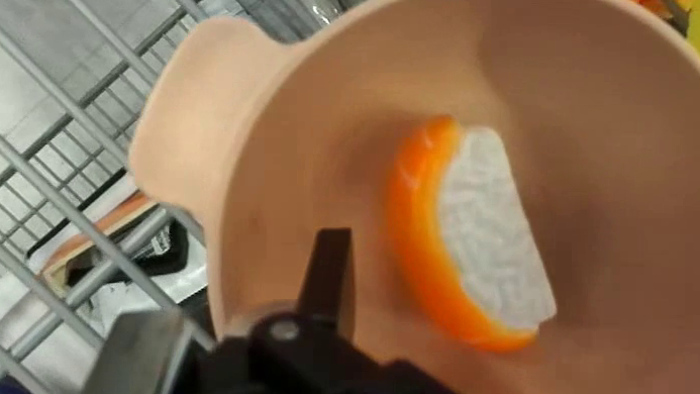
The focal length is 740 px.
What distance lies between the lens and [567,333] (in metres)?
0.19

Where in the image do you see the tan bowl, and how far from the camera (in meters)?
[639, 108], 0.173 meters

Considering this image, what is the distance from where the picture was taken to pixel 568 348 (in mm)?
189

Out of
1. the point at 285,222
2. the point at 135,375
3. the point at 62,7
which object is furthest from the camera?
the point at 62,7

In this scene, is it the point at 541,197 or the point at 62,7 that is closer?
the point at 541,197

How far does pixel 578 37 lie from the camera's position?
166mm

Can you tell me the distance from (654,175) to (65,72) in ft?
2.71

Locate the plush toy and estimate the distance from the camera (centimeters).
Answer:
[472,249], 19.2 centimeters

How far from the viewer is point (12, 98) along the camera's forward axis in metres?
0.89

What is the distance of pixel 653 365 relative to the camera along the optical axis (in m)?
0.17

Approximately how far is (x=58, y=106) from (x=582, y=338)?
2.684ft

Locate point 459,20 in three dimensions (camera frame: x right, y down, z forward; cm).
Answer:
(2.5, -4.0, 16.6)

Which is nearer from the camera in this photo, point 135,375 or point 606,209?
point 135,375

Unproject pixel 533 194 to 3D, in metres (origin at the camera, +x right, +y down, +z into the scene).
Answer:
(0.051, -0.001, 0.201)

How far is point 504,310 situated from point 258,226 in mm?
69

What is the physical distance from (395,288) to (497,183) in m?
0.04

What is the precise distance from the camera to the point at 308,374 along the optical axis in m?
0.10

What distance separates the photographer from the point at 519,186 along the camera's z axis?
20.1cm

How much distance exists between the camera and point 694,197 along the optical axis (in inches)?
6.83
